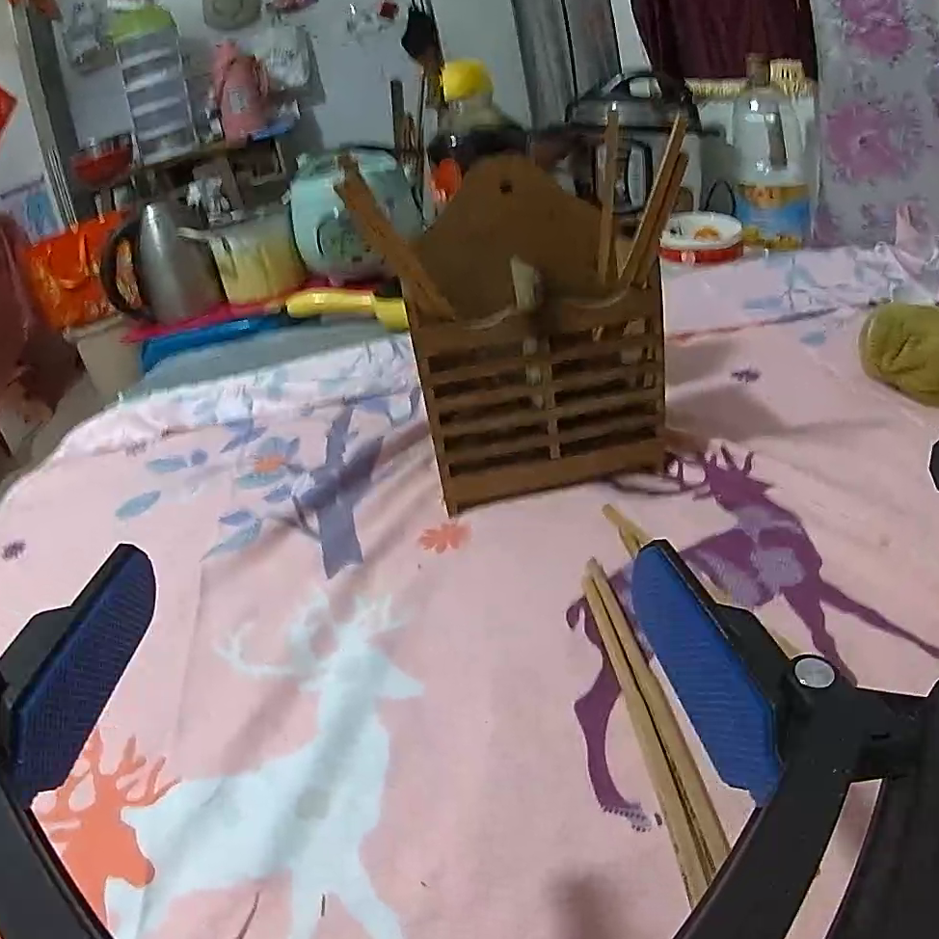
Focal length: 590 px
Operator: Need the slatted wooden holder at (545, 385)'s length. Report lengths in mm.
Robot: 205 millimetres.
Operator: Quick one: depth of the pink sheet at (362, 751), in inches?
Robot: 8.0 inches.
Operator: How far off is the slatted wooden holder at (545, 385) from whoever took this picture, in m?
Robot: 0.326 metres.
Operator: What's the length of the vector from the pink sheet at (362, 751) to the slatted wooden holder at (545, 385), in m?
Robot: 0.213 metres.
